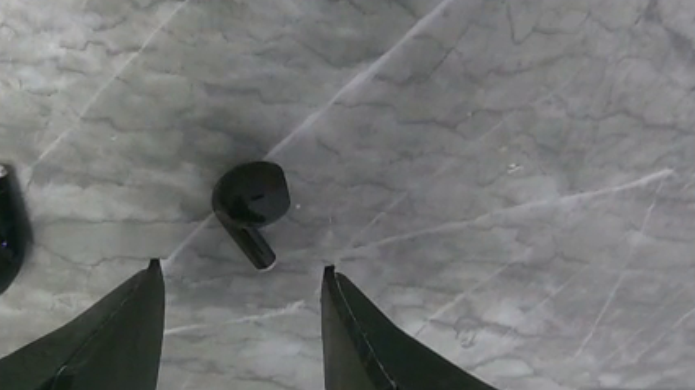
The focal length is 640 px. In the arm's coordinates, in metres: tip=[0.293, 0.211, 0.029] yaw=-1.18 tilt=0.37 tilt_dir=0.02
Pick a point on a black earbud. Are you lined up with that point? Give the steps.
Black earbud: at (252, 193)
Going straight down, the gripper lands at: (232, 247)
Gap right in the picture ≈ 0.004 m
Gap up in the picture ≈ 0.019 m
Picture right, in the arm's axes = (cos(yaw), sin(yaw)) = (cos(-1.18), sin(-1.18)) = (0.381, -0.925)
Picture up, in the arm's axes = (-sin(yaw), cos(yaw)) = (0.925, 0.381)
Move = gap right × picture right + gap up × picture up = 0.004 × (0.381, -0.925) + 0.019 × (0.925, 0.381) = (0.019, 0.004) m
Goal = tip + move = (0.293, 0.211) + (0.019, 0.004) = (0.312, 0.215) m
Length of the move = √(0.019² + 0.004²) = 0.019 m
Lined up (within 0.02 m)? 0.019 < 0.02, so yes
